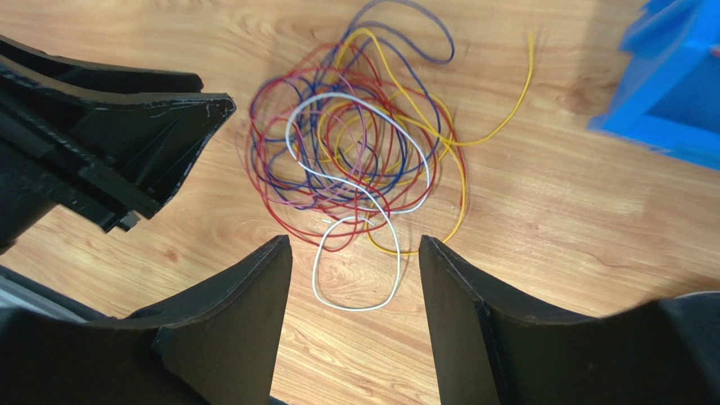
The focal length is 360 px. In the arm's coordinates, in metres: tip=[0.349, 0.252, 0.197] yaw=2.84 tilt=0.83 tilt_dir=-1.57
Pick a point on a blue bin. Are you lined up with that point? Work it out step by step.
Blue bin: at (656, 124)
Where the gripper would land if lowered vertically: (417, 202)
Offset right in the image ≈ 0.144 m
Offset up in the image ≈ 0.054 m
Image right, in the arm's axes = (cos(yaw), sin(yaw)) = (cos(2.84), sin(2.84)) = (-0.955, 0.297)
Image up, in the arm's axes = (-sin(yaw), cos(yaw)) = (-0.297, -0.955)
Move = offset right × image right + offset up × image up = 0.144 × (-0.955, 0.297) + 0.054 × (-0.297, -0.955) = (-0.154, -0.009) m
Goal = tip + move = (0.349, 0.252) + (-0.154, -0.009) = (0.195, 0.243) m
Length of the move = √((-0.154)² + (-0.009)²) = 0.154 m
Lined up (within 0.02 m)? 0.154 ≥ 0.02, so no
